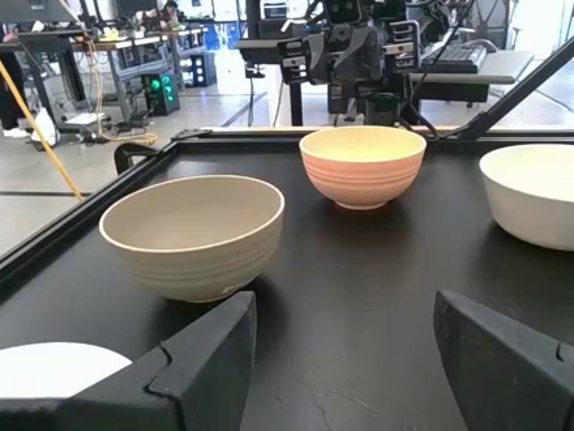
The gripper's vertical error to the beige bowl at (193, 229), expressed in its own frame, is 0.079 m down.
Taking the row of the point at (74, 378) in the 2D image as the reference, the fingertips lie above it.
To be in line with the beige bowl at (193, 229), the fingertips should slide 0.126 m left.
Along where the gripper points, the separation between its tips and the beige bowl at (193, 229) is 0.304 m.
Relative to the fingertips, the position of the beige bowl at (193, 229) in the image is higher.
